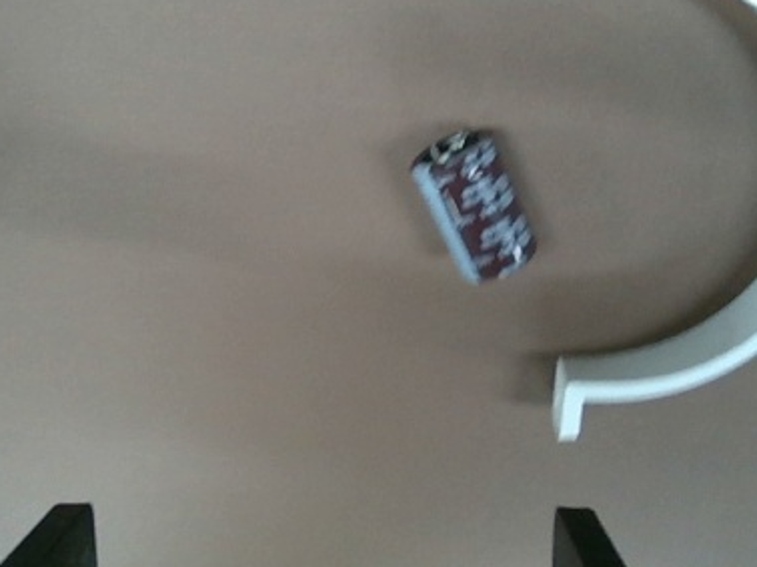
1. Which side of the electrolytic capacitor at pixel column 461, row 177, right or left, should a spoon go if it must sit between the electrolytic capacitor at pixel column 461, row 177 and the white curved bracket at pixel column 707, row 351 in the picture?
right
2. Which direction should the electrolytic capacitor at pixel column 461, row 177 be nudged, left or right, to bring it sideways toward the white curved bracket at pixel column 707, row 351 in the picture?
right
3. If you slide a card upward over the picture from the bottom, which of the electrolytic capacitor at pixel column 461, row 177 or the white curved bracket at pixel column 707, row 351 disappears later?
the electrolytic capacitor
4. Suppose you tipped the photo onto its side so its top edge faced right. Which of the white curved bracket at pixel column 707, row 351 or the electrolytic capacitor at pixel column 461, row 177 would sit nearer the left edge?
the white curved bracket
